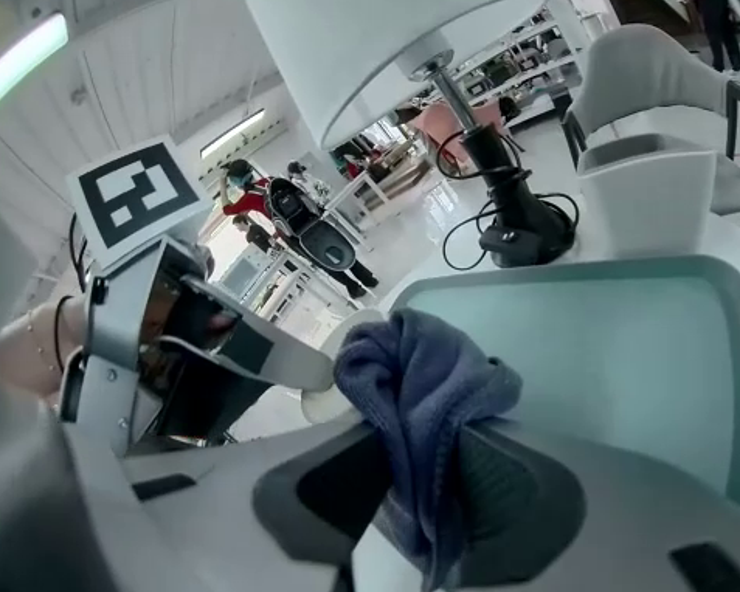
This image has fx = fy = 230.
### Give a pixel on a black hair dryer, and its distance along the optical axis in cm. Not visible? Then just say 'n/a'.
n/a

### So how far away from us is the point at <278, 121> in this picture? Reply in plain English.
In this image, the depth of the point at <278, 121> is roughly 392.4 cm.

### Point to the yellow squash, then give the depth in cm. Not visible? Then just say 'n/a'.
n/a

### The point at <491, 237> nearer to the lens than the point at <436, 315>?
yes

